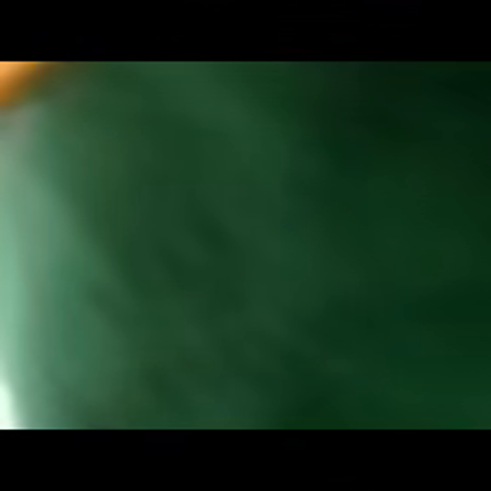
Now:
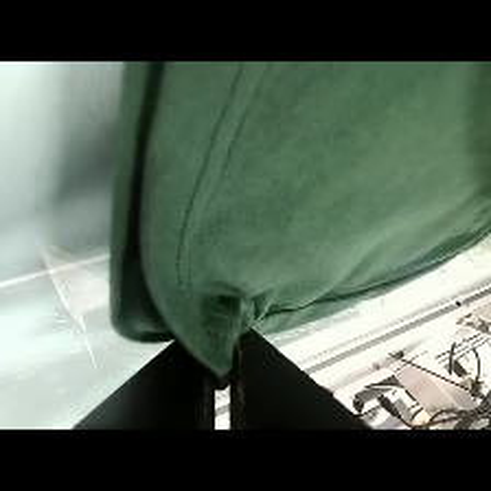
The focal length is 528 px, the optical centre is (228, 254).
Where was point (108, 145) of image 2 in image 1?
out of view
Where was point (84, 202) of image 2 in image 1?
out of view
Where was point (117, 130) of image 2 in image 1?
out of view
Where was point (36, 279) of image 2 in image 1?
out of view
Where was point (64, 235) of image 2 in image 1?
out of view
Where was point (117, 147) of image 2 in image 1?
out of view
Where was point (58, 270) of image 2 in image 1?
out of view
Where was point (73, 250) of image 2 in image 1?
out of view
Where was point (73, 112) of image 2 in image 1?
out of view
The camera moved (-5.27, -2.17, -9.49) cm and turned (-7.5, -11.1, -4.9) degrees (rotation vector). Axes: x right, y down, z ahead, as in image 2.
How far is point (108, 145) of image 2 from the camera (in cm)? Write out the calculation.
In image 1: out of view, so can't triangulate
Depth ~ 9.3 cm
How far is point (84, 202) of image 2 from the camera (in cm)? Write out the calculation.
In image 1: out of view, so can't triangulate
Depth ~ 10.3 cm
